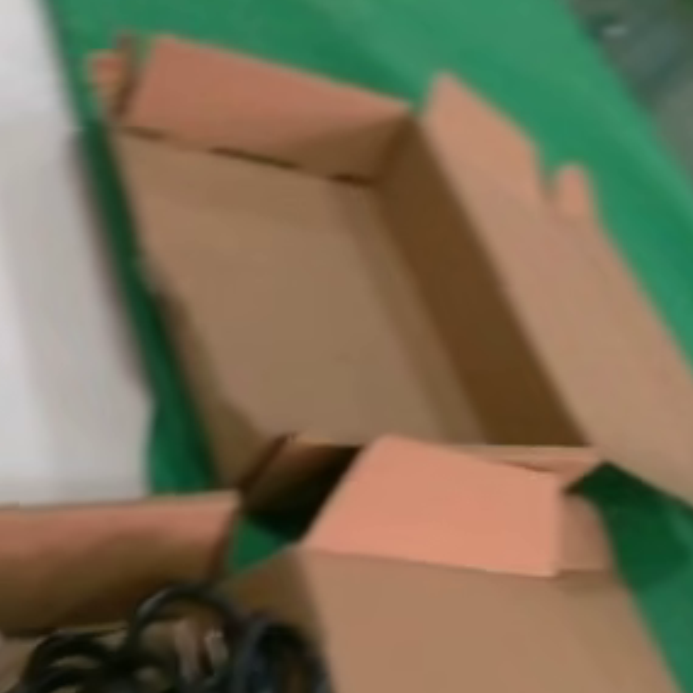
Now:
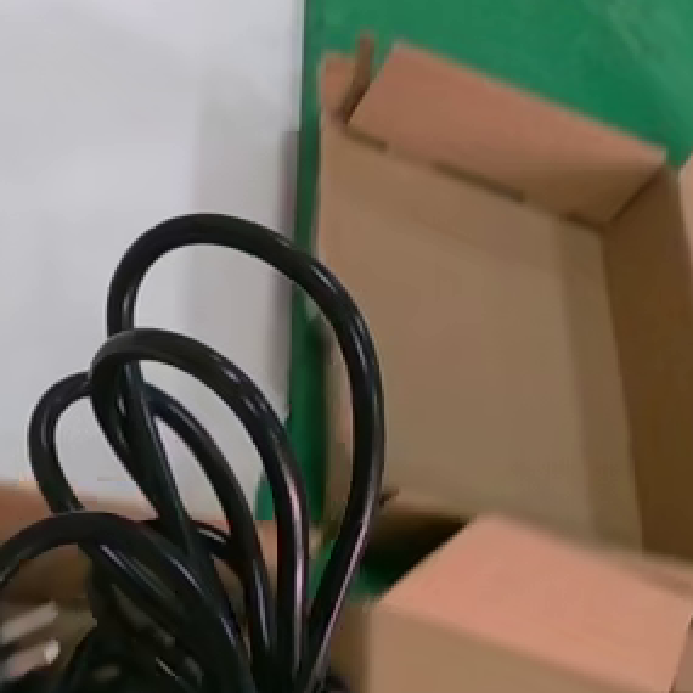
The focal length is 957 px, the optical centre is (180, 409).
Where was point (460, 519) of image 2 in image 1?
[353, 445]
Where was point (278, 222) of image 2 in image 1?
[86, 221]
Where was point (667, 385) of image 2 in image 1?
[469, 302]
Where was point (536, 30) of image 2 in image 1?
[258, 21]
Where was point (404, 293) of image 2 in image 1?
[222, 266]
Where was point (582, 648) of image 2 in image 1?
[481, 546]
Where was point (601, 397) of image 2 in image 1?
[416, 328]
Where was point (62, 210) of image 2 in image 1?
out of view
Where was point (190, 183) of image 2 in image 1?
out of view
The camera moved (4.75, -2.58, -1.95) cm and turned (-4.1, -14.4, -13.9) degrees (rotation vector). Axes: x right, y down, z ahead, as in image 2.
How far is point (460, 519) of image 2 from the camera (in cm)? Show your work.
Same point in image 1: (353, 445)
Lens distortion: small
Without the rotation = (353, 445) rotated by (4.1, 14.4, 13.9) degrees = (609, 451)
Disparity in x = 609 - 460 = 149 px
Pixels from centre = 609 - 180 = 429 px
Depth = (focal length × move right - pixels from centre × move ahead) / disparity = (957 × 4.75 - 429 × (-1.95)) / 149 = (4545.75 - (-836.55)) / 149 = 5382.3 / 149 = 36.1 cm
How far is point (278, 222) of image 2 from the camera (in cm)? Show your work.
Same point in image 1: (86, 221)
Lens distortion: small
Without the rotation = (86, 221) rotated by (4.1, 14.4, 13.9) degrees = (384, 158)
Disparity in x = 384 - 278 = 106 px
Pixels from centre = 384 - 180 = 204 px
Depth = (focal length × move right - pixels from centre × move ahead) / disparity = (957 × 4.75 - 204 × (-1.95)) / 106 = (4545.75 - (-397.8)) / 106 = 4943.55 / 106 = 46.6 cm
